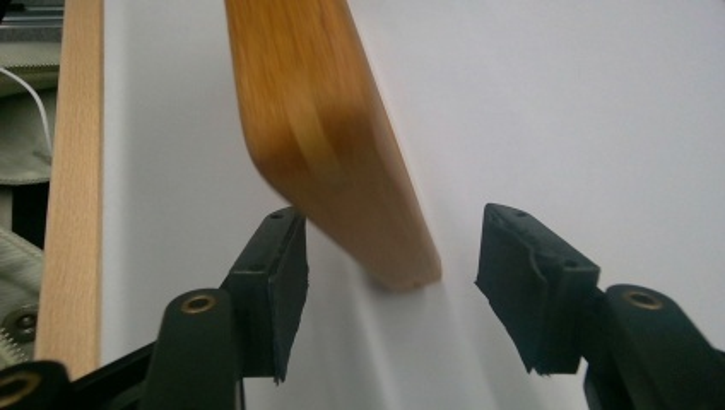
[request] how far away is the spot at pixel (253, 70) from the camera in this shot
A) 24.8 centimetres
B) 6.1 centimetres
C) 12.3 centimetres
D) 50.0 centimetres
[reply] B) 6.1 centimetres
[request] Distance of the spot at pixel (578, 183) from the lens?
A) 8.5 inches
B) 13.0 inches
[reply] A) 8.5 inches
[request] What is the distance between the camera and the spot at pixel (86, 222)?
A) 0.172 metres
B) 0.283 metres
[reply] A) 0.172 metres
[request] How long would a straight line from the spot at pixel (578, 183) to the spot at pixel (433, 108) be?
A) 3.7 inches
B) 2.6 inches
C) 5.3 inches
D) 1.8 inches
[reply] A) 3.7 inches
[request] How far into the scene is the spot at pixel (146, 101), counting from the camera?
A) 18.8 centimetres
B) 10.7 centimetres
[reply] A) 18.8 centimetres
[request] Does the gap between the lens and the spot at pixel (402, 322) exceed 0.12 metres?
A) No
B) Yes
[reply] B) Yes
